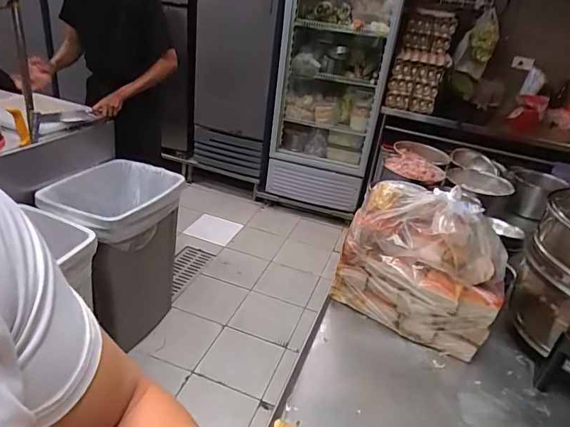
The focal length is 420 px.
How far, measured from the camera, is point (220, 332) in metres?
2.04

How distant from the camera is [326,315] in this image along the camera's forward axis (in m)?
0.89

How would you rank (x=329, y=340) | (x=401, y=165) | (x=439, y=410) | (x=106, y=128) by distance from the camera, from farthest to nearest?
(x=106, y=128) → (x=401, y=165) → (x=329, y=340) → (x=439, y=410)

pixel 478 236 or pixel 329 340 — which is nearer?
pixel 478 236

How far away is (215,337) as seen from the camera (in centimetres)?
200.1

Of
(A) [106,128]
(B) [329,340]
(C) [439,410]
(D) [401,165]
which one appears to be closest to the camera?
(C) [439,410]

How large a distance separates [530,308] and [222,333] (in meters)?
1.45

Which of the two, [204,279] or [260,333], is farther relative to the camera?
[204,279]

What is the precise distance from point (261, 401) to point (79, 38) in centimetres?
170.3

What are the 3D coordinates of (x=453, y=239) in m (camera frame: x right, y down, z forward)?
(0.299, 0.046, 0.763)

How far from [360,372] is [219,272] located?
1.73m

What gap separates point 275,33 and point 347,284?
69.56 inches

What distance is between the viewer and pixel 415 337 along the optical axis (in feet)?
2.80

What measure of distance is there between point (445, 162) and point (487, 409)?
104.6cm

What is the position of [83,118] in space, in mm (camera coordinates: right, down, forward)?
(-793, -375, 1649)

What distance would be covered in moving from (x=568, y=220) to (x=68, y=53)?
6.257ft

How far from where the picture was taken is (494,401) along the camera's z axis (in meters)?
0.75

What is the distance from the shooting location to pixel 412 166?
1357 mm

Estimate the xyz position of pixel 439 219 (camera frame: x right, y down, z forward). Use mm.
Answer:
(274, 11, 761)

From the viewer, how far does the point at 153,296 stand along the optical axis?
6.915 feet

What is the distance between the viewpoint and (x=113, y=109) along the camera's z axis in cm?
173.9

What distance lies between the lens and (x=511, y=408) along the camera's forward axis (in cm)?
74.1
